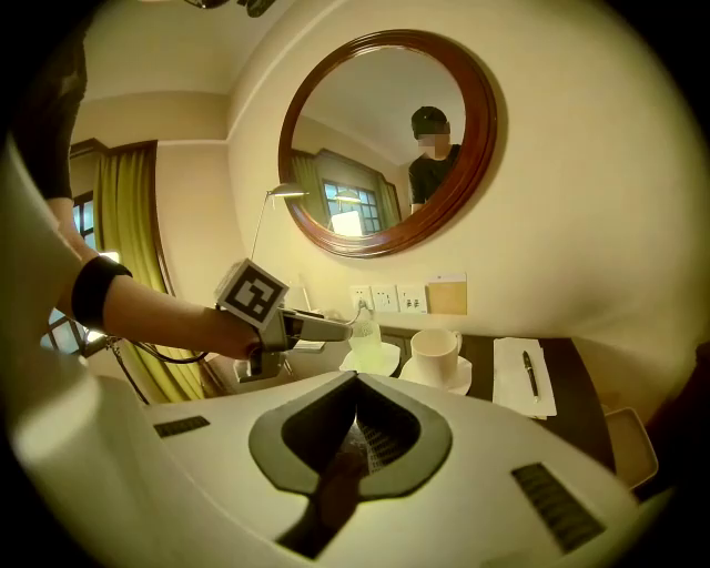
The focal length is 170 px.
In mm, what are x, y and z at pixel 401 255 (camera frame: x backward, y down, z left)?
(-464, -90, -125)

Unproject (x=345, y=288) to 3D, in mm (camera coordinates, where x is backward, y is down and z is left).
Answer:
(-640, 7, 45)

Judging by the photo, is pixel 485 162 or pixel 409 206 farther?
pixel 409 206

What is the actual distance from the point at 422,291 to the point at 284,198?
676 millimetres

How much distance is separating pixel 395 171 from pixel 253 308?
1.466 ft

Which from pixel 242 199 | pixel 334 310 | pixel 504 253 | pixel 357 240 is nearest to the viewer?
pixel 504 253

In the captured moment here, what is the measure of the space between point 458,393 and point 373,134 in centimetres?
64.6

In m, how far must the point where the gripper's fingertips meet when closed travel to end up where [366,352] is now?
0.27

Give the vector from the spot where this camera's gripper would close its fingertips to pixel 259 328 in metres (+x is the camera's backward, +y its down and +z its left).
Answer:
(-0.077, -0.002, 0.112)

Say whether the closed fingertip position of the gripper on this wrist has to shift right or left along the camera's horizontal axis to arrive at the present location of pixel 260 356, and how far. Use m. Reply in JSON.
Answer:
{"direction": "left", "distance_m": 0.125}

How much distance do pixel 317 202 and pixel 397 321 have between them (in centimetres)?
51.3

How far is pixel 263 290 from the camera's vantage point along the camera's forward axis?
0.610 ft

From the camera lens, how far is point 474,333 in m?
0.40

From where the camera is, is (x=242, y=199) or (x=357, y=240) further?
(x=242, y=199)

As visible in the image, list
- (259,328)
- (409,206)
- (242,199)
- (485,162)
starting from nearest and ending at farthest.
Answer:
1. (259,328)
2. (485,162)
3. (409,206)
4. (242,199)

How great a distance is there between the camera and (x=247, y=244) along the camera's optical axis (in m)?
1.09

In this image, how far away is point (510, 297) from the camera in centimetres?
31.7

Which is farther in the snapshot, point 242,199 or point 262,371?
point 242,199

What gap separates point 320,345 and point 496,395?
0.48m

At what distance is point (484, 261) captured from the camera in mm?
337

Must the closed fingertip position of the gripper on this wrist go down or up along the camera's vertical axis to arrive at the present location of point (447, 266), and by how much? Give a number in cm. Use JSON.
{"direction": "up", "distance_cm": 10.5}

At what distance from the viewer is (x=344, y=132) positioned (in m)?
0.41

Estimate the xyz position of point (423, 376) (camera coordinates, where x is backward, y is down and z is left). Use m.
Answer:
(-0.271, 0.163, -0.120)

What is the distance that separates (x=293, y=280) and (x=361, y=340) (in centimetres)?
62.3

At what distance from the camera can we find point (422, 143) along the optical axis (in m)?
0.32

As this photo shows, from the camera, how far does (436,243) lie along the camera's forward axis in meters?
0.39

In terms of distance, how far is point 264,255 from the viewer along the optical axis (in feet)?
3.23
